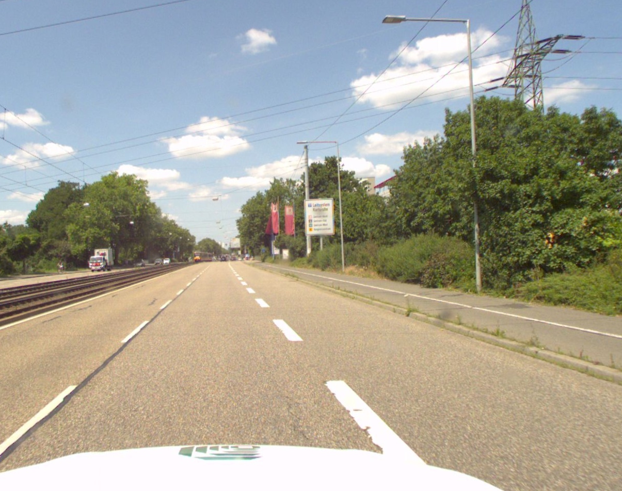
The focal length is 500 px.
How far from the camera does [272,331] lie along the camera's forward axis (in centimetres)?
971

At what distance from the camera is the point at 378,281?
22820 mm

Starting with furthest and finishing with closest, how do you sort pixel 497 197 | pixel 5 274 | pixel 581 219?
pixel 5 274 → pixel 497 197 → pixel 581 219

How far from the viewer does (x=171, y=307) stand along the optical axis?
14077 millimetres

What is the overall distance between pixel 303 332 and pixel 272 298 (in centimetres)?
750

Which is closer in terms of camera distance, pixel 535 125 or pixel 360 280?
pixel 360 280

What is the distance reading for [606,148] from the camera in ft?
96.7

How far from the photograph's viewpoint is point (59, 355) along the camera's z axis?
700cm

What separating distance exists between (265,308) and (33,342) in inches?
268

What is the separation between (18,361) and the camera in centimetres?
650

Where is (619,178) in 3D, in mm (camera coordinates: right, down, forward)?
(14989, -3298, 28902)

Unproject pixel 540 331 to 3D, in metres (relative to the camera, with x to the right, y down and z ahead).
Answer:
(3.67, 1.43, 9.22)

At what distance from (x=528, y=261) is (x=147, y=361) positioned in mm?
11230

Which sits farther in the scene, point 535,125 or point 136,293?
point 535,125

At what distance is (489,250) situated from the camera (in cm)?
1592

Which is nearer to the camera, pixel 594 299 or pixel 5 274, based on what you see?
pixel 594 299

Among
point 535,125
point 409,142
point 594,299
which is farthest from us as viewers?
point 409,142

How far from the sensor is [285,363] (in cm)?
699

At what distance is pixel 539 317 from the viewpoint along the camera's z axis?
10.6 meters

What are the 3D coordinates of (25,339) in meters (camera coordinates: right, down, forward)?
(-5.33, 1.73, 8.46)

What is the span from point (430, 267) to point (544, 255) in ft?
18.8

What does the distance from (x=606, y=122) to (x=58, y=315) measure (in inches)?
1136

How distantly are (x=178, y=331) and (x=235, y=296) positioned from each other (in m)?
8.35
